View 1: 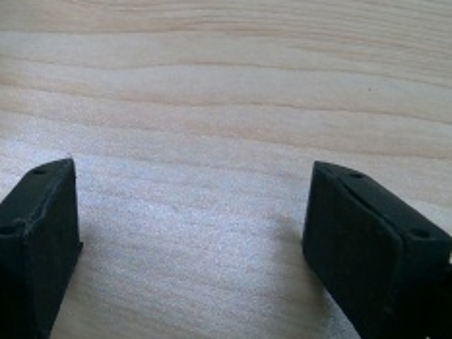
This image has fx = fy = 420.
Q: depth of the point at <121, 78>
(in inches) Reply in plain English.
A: Relative to the camera, the point at <121, 78> sits at a depth of 5.2 inches.
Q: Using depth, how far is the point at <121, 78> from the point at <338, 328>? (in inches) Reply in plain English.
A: The point at <121, 78> and the point at <338, 328> sit about 3.7 inches from each other.
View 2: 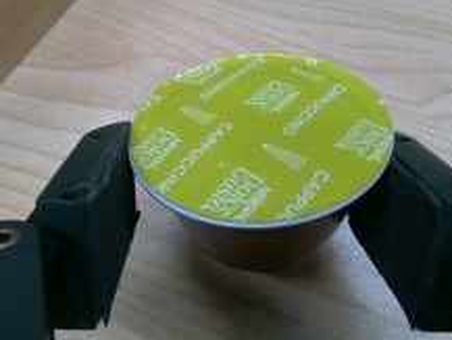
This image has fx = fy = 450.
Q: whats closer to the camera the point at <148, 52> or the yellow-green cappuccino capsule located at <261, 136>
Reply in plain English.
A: When the point at <148, 52> and the yellow-green cappuccino capsule located at <261, 136> are compared by distance to the camera, the closer is the yellow-green cappuccino capsule located at <261, 136>.
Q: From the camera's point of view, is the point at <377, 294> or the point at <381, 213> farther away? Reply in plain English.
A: Of the point at <381, 213> and the point at <377, 294>, the one sitting further away is the point at <377, 294>.
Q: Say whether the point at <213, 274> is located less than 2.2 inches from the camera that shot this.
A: No.
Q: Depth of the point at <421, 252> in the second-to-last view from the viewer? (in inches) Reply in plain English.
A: The camera sees the point at <421, 252> in the second-to-last view at a depth of 2.6 inches.
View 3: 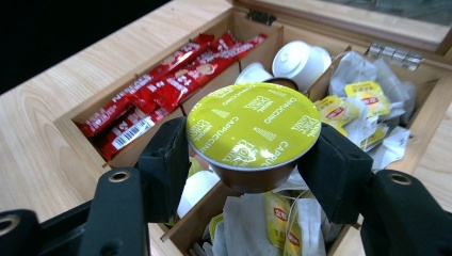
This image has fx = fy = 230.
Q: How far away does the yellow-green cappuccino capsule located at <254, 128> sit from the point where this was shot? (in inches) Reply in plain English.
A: The yellow-green cappuccino capsule located at <254, 128> sits 3.0 inches from the camera.
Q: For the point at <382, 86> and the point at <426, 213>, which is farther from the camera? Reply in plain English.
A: From the camera's viewpoint, the farther of the point at <382, 86> and the point at <426, 213> is the point at <382, 86>.
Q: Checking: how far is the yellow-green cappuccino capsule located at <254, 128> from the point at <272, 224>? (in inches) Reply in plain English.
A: As the crow flies, the yellow-green cappuccino capsule located at <254, 128> to the point at <272, 224> is 2.8 inches.
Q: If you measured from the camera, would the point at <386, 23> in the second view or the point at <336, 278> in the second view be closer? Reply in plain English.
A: Of the two, the point at <386, 23> in the second view and the point at <336, 278> in the second view, the one nearest the camera is the point at <336, 278> in the second view.
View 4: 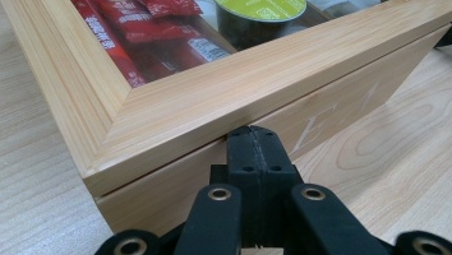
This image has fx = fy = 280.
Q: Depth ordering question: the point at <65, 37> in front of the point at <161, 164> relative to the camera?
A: No.
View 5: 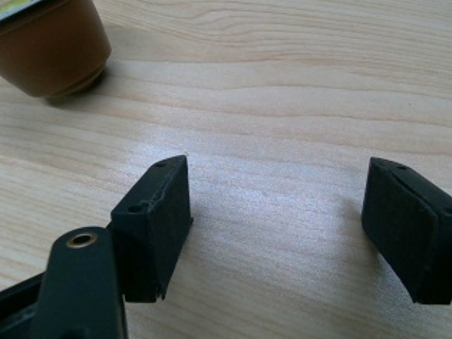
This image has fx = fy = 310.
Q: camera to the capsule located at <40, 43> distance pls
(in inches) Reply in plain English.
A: The capsule located at <40, 43> lies at roughly 4.2 inches from the camera.
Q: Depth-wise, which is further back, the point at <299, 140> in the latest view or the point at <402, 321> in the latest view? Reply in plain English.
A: From the camera's viewpoint, the farther of the point at <299, 140> in the latest view and the point at <402, 321> in the latest view is the point at <299, 140> in the latest view.
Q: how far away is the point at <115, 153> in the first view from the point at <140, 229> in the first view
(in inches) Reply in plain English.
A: From the point at <140, 229> in the first view to the point at <115, 153> in the first view it is 1.0 inches.
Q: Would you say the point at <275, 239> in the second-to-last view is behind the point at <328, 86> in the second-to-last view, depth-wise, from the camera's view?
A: No.
